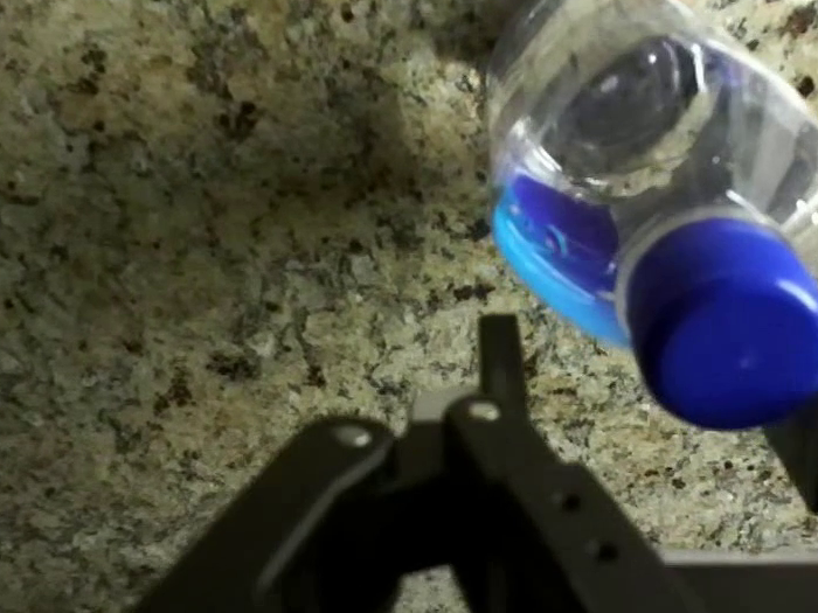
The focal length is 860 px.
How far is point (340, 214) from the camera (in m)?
0.31
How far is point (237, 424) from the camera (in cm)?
36.0
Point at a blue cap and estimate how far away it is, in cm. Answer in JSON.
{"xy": [728, 310], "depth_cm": 12.3}
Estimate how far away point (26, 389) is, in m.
0.35
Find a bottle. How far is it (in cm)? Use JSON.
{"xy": [671, 185], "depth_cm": 15.7}
